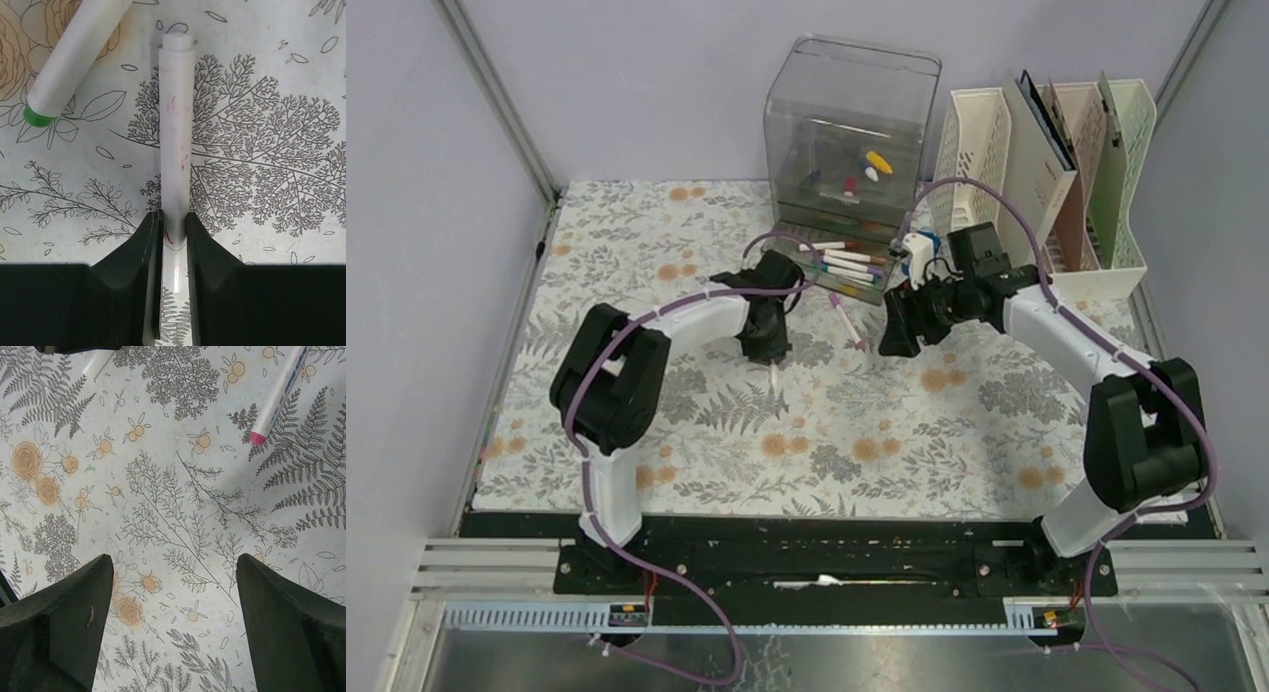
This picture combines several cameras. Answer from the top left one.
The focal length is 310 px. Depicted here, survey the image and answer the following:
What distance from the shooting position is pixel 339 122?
0.439ft

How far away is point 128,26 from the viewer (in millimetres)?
112

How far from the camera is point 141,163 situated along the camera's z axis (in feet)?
0.451

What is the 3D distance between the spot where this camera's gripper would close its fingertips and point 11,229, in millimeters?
78

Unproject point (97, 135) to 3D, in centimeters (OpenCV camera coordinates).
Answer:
(-3.2, -1.5, 13.0)

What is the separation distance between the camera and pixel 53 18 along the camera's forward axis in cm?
10.9

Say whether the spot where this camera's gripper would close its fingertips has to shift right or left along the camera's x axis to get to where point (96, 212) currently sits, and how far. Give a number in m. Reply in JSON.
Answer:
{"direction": "left", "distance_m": 0.037}

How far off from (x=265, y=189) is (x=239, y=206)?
0.049ft

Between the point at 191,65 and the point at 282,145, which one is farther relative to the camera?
the point at 282,145

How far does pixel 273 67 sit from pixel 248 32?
1.7 cm

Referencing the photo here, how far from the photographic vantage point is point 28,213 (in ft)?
0.478

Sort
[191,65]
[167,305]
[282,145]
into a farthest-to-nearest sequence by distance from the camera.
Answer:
[167,305] > [282,145] > [191,65]

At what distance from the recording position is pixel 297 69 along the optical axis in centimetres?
12.2

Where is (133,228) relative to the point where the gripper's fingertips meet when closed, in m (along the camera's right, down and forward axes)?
(-0.020, 0.007, 0.004)

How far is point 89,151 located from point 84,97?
0.076 feet

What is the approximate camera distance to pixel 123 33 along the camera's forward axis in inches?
4.45

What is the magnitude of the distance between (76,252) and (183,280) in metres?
0.060

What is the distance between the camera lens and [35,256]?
158 millimetres

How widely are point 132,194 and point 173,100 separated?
1.98 inches

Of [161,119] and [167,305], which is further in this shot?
[167,305]

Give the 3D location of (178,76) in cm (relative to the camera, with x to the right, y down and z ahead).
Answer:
(0.2, -3.5, 11.2)

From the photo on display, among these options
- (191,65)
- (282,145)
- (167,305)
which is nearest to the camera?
(191,65)

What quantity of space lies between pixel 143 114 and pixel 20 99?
0.158 feet

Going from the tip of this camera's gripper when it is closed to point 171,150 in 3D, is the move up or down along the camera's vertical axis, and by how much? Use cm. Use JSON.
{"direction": "up", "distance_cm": 2.9}

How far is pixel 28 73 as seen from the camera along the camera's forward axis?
11.7cm

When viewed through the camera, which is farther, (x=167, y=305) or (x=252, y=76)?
(x=167, y=305)

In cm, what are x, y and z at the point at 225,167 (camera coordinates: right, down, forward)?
(2.4, -0.3, 14.1)
